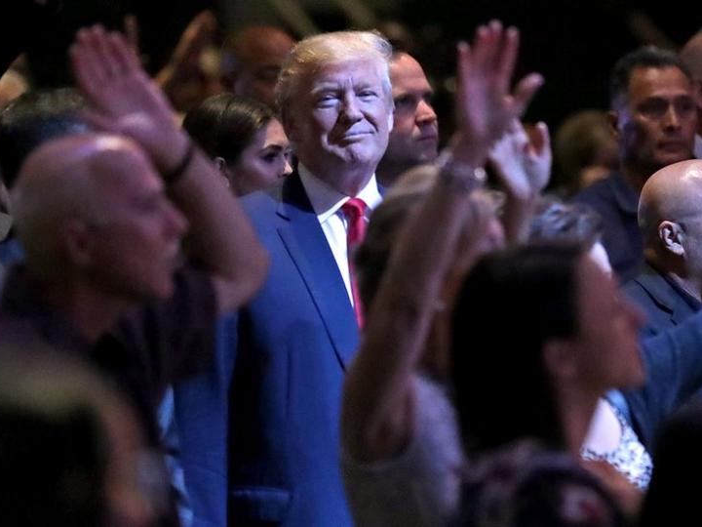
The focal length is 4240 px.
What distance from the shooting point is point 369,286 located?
7.35 m

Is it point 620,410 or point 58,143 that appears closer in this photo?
point 58,143

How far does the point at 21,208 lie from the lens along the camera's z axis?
21.2 feet

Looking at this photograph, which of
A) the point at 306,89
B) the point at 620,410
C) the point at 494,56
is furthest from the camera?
the point at 306,89

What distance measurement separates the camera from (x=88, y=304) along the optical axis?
21.2 ft

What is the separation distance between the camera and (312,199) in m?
10.1

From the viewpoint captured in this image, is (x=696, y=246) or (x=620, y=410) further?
(x=696, y=246)

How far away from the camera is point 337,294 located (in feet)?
32.1

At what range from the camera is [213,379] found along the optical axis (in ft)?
31.2

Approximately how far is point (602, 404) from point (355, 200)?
2.40 m

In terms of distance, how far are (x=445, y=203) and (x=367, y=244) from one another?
2.54 ft

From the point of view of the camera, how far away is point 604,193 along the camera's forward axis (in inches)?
525

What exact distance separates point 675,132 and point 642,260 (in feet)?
3.30

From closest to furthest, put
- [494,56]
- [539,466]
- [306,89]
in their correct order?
[539,466] → [494,56] → [306,89]

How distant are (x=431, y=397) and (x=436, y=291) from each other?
11.6 inches

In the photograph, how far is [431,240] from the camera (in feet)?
21.7

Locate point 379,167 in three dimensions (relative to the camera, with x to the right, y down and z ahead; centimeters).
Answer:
(9, -29, 1269)

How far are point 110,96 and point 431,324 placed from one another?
68 cm

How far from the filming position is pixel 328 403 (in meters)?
9.55

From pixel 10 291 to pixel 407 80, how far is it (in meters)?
5.89

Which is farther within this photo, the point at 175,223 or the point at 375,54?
the point at 375,54

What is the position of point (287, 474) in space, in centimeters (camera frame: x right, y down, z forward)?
(-14, 47, 945)

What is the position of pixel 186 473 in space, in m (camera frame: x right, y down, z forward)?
(-0.36, 0.46, 9.38)
